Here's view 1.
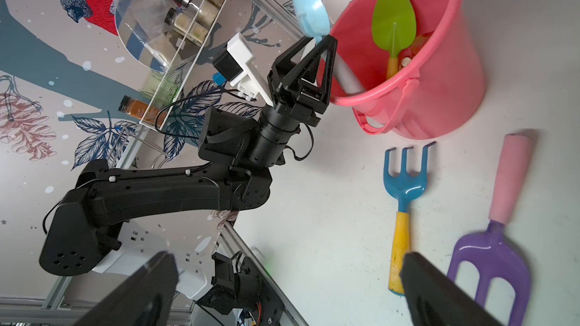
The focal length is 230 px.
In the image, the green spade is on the right.
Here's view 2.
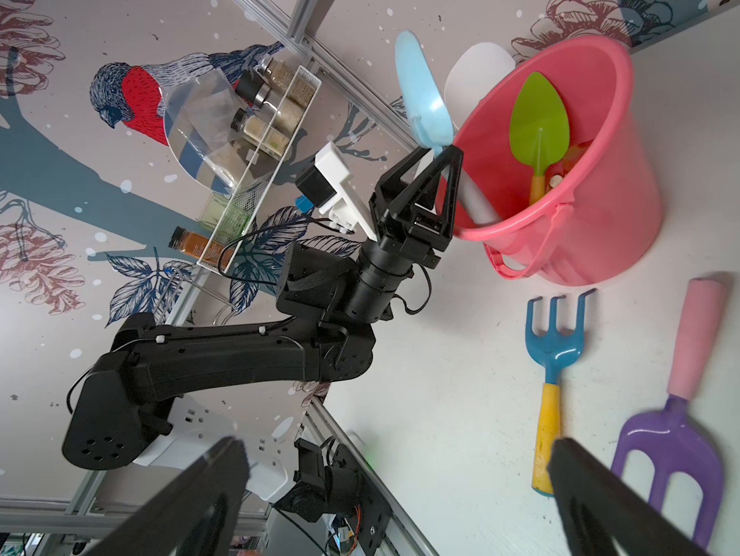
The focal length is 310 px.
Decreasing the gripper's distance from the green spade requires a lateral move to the right.
